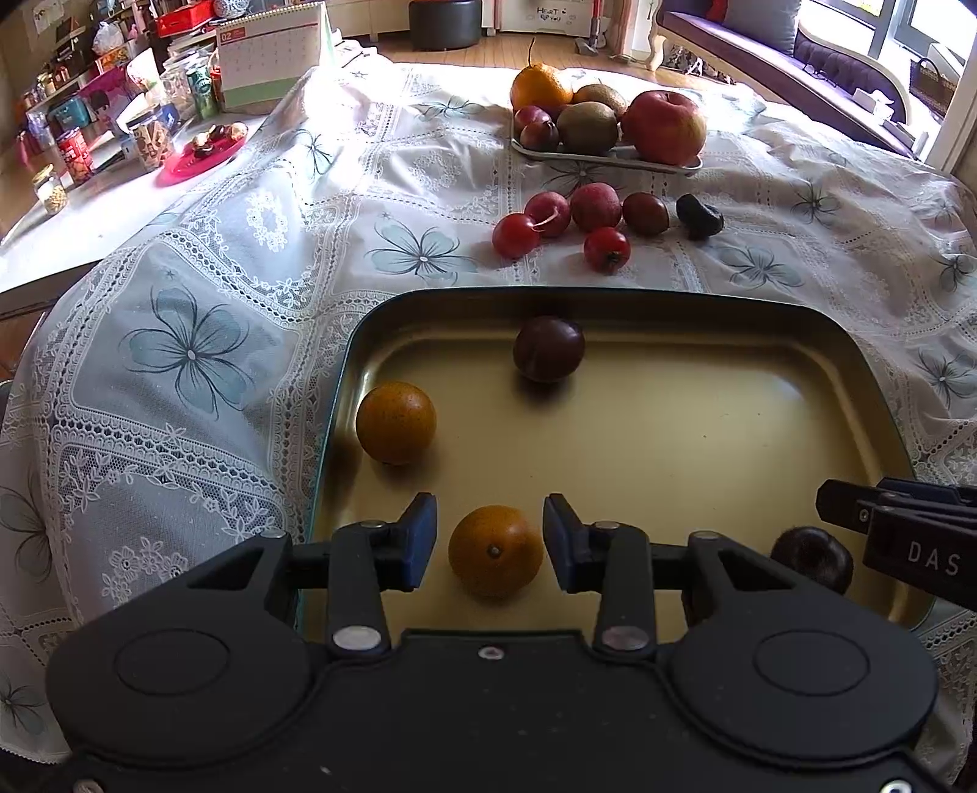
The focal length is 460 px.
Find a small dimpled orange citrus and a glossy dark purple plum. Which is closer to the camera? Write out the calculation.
Small dimpled orange citrus: at (496, 549), depth: about 16.7 cm
Glossy dark purple plum: at (547, 347), depth: about 22.9 cm
Comparison: 16.7 < 22.9
Closer to the camera: small dimpled orange citrus
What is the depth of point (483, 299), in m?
0.245
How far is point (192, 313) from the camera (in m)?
0.201
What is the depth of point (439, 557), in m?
0.195
